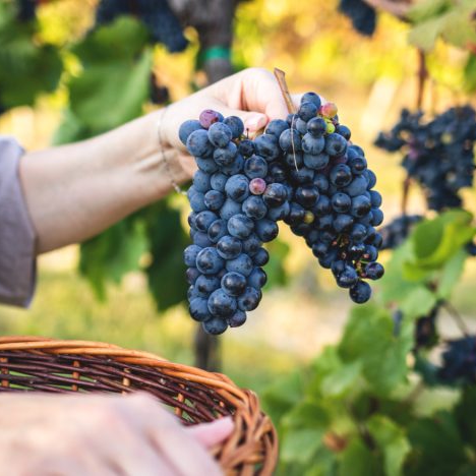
Seen from the camera, the green grape leaf @ (166, 254) lies at a depth of one hundred twenty-nine centimetres.
For the dark purple grape bunch @ (271, 194), the width is thirteen centimetres.
When the beaded bracelet and the dark purple grape bunch @ (271, 194) are compared by camera distance, the farther is the beaded bracelet.
